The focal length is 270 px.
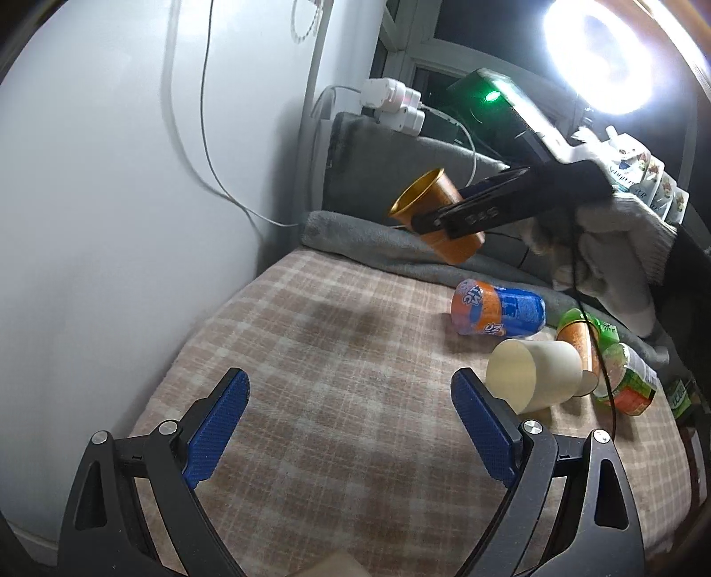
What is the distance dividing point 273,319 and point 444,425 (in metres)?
0.194

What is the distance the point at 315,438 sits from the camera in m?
0.180

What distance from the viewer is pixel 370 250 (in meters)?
0.378

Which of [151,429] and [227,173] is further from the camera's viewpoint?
[227,173]

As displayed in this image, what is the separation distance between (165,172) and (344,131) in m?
0.264

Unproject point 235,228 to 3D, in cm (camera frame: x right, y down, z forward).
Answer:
(-14.6, -8.5, 31.8)

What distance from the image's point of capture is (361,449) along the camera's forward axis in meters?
0.179

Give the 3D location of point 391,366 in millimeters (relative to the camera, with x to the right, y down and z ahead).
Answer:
(38, 67, 249)

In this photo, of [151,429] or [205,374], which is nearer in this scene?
[151,429]

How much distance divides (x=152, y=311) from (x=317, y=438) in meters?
0.193

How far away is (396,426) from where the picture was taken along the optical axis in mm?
200

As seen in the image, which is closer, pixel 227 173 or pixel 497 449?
pixel 497 449

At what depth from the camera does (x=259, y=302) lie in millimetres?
291

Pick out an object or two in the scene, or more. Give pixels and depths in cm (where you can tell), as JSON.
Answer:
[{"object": "glaring ring light", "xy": [598, 53]}, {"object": "cream cup", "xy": [533, 373], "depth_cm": 18.4}]

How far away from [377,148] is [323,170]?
9.0 cm

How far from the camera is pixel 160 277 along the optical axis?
21.6 centimetres

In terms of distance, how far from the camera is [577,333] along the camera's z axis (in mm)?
260

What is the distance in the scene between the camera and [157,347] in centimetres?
23.0
